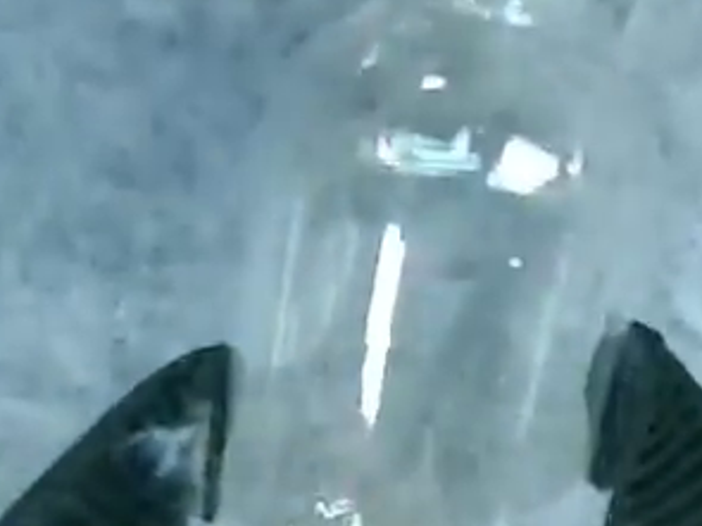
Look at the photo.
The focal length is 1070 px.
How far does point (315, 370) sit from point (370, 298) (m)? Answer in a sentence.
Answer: The segment joining point (370, 298) and point (315, 370) has a length of 0.012 metres.
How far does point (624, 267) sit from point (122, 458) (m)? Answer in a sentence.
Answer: The segment joining point (122, 458) and point (624, 267) has a length of 0.062 metres.
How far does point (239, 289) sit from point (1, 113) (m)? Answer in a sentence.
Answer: The segment joining point (1, 113) and point (239, 289) has a length of 0.035 metres.
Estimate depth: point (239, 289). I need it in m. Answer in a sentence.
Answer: From the lens, point (239, 289) is about 0.135 metres away.
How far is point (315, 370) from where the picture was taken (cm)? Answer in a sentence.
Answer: The depth of point (315, 370) is 13.2 centimetres.
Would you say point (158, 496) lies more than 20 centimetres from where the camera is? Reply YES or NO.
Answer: NO.
